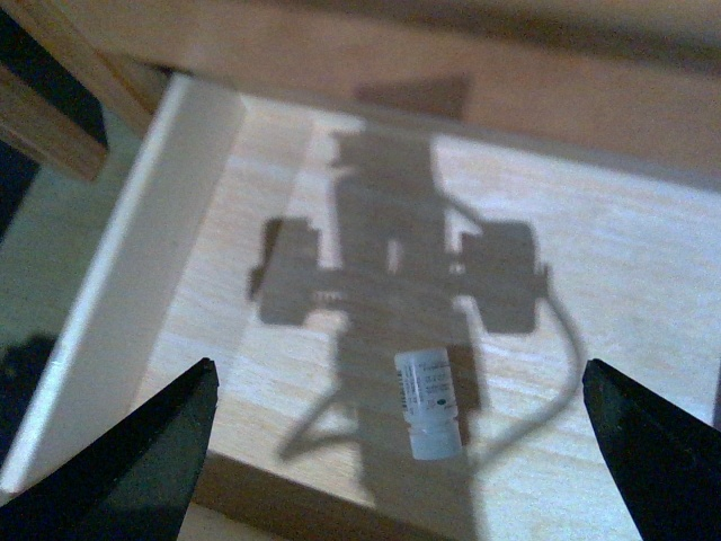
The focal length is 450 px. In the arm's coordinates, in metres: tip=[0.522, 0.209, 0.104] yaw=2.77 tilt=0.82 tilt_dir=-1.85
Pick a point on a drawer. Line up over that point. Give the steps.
Drawer: at (288, 242)
Where the gripper would land: (398, 394)
Error right in the image ≈ -0.071 m
Error up in the image ≈ 0.095 m
Image right, in the arm's axes = (cos(yaw), sin(yaw)) = (cos(2.77), sin(2.77)) = (-0.932, 0.363)
Image up, in the arm's axes = (-sin(yaw), cos(yaw)) = (-0.363, -0.932)
Move = error right × image right + error up × image up = -0.071 × (-0.932, 0.363) + 0.095 × (-0.363, -0.932) = (0.032, -0.114) m
Goal = tip + move = (0.522, 0.209) + (0.032, -0.114) = (0.554, 0.095) m
Distance to move = √(0.032² + (-0.114)²) = 0.118 m
Already lined up (within 0.02 m)? 0.118 ≥ 0.02, so no
